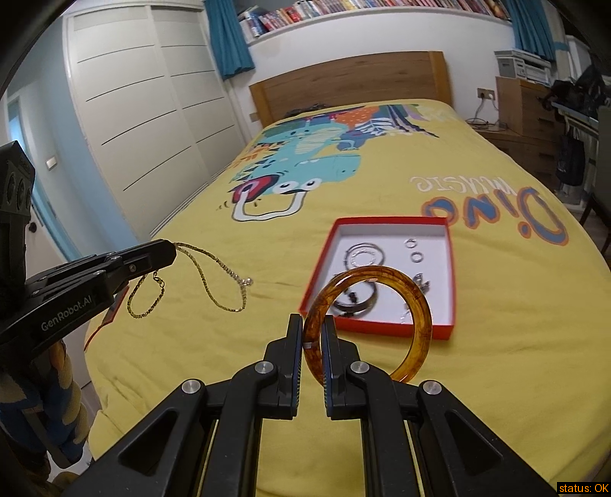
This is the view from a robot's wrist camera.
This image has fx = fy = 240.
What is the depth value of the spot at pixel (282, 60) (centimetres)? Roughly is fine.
about 137 cm
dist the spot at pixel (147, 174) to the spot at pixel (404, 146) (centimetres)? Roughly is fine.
about 132 cm
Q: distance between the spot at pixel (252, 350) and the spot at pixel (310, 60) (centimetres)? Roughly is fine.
about 197 cm
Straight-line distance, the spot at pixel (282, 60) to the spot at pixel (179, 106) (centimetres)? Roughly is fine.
about 90 cm
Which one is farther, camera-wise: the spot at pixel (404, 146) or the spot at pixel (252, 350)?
the spot at pixel (404, 146)
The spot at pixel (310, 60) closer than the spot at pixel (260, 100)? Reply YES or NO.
YES
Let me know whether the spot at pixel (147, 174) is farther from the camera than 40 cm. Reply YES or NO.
YES
